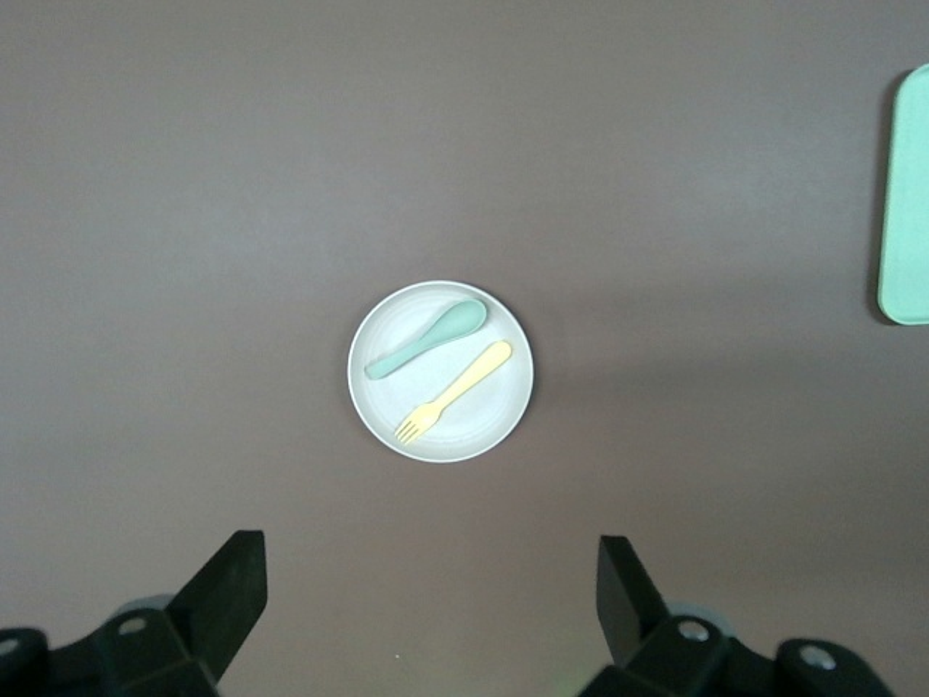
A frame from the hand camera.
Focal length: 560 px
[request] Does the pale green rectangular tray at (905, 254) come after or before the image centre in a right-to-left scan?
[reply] before
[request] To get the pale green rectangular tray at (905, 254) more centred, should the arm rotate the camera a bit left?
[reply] no
